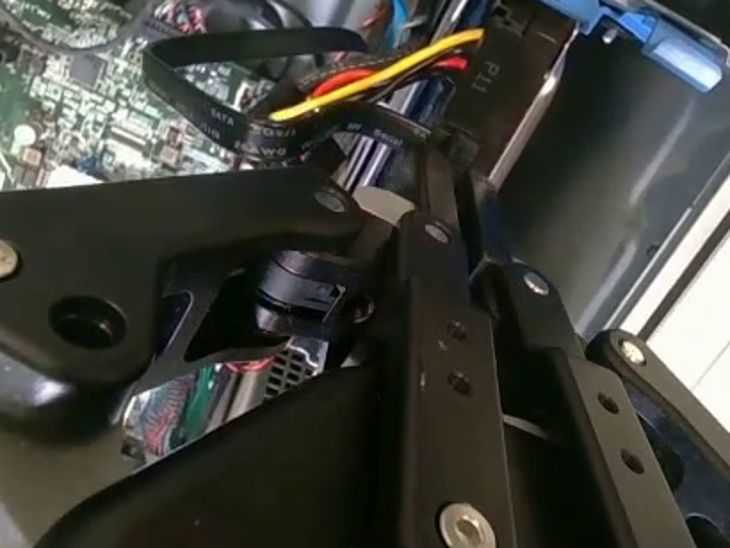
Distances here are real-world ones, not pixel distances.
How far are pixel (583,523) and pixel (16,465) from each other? Best guess: 0.056 meters.
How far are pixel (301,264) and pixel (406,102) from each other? Best guess: 0.073 meters.
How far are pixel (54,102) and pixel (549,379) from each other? Best guess: 0.267 meters.
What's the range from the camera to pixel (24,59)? 0.286 meters from the camera.
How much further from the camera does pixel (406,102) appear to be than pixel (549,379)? Looks like 0.069 meters.
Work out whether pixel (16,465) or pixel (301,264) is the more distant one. My answer is pixel (301,264).
